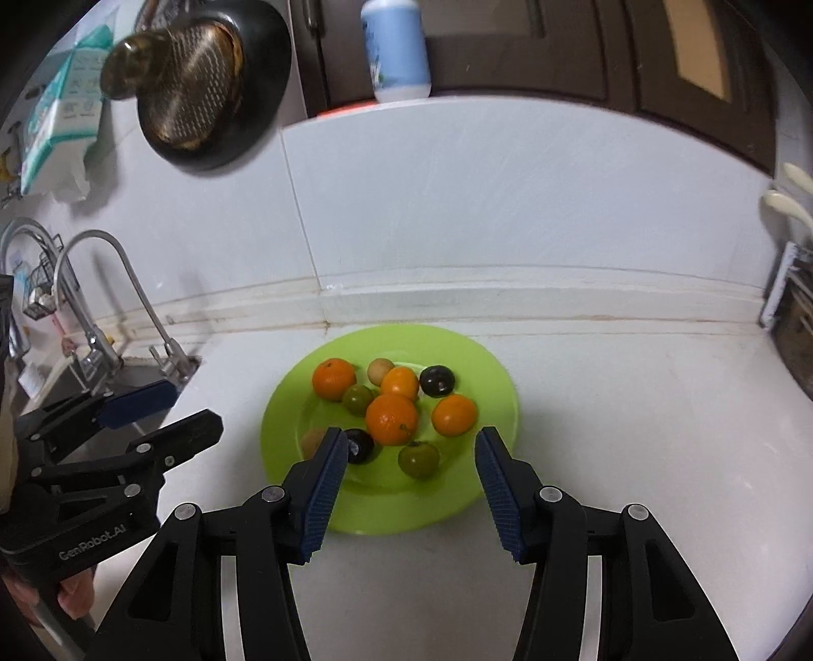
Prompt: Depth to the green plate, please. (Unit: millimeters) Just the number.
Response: 200

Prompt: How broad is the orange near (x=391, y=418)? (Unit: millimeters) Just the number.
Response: 40

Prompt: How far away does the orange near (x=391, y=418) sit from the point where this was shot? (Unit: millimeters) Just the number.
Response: 226

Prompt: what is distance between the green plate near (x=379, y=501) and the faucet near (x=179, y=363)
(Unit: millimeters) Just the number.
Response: 355

